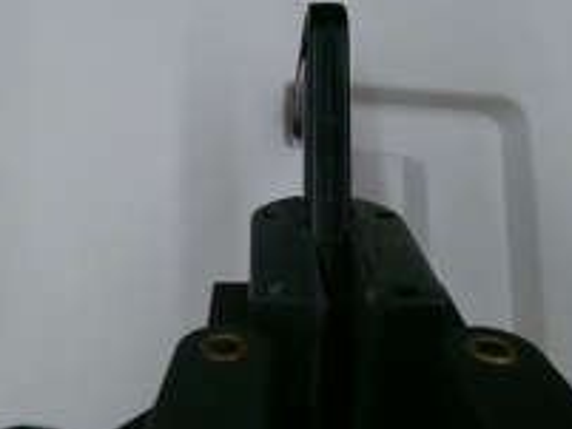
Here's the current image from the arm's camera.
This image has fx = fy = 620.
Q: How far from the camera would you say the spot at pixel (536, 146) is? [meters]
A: Approximately 0.147 m.
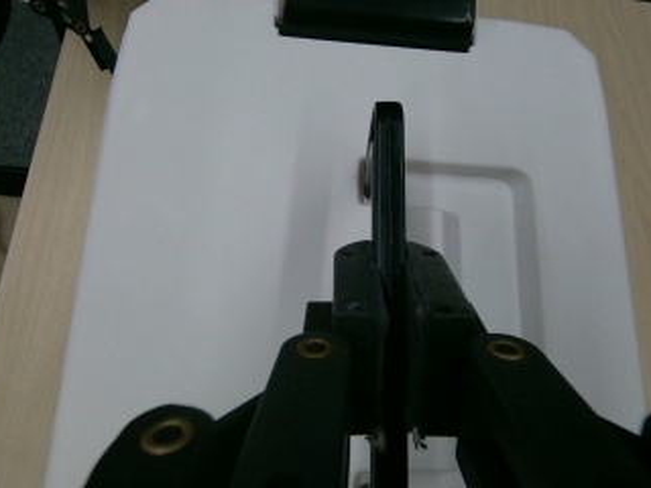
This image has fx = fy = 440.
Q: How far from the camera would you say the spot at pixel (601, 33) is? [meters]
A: Approximately 0.420 m.
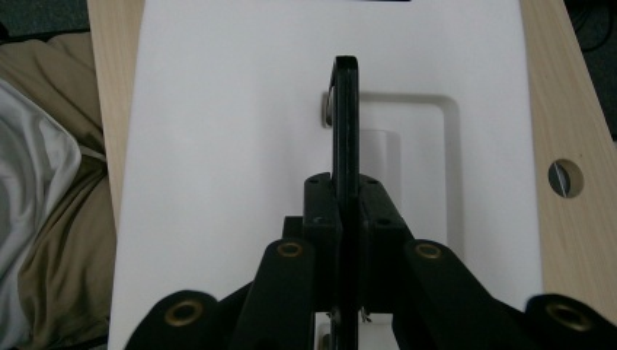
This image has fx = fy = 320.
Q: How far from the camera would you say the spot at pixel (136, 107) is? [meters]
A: Approximately 0.184 m.
